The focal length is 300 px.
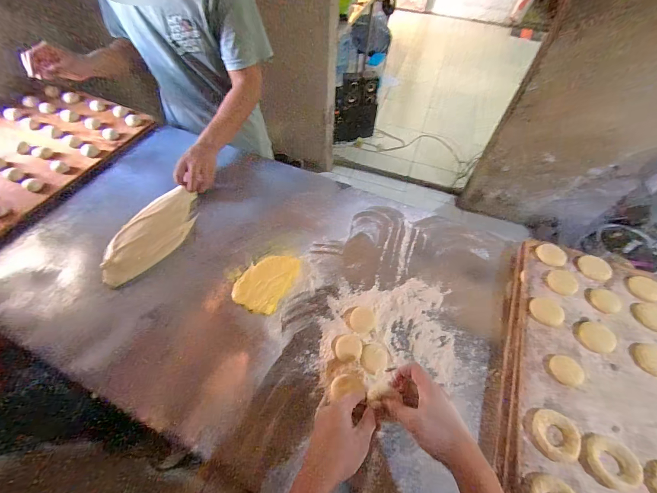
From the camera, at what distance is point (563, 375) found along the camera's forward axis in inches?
19.29

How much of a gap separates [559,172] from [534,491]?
1.631 meters

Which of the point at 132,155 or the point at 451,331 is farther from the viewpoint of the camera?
the point at 132,155

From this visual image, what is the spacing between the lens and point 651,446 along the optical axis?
0.435 m

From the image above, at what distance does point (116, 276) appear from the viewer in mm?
595

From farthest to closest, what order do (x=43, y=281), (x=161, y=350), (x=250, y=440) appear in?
(x=43, y=281), (x=161, y=350), (x=250, y=440)

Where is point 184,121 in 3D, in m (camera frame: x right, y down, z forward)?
(-0.481, -0.416, 0.992)

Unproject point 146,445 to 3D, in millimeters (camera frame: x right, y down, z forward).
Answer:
(-271, 296, 443)

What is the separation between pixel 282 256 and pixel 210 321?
192mm

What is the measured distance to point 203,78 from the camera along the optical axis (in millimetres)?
871

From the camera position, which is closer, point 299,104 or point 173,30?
point 173,30

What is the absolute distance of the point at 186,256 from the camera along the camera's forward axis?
64.4 centimetres

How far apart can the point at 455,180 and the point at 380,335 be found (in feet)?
5.992

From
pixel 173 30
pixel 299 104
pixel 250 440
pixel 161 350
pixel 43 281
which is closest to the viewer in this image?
pixel 250 440

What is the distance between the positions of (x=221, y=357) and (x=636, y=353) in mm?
721

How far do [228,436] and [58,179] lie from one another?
775mm

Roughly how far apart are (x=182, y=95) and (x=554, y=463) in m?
1.201

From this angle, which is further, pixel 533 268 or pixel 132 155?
pixel 132 155

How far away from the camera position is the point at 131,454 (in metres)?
0.429

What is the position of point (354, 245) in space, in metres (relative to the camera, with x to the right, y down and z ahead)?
(0.060, -0.002, 0.680)

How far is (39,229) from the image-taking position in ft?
2.253

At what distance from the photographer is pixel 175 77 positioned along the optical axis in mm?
872

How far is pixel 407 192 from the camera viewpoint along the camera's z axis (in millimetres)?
2159
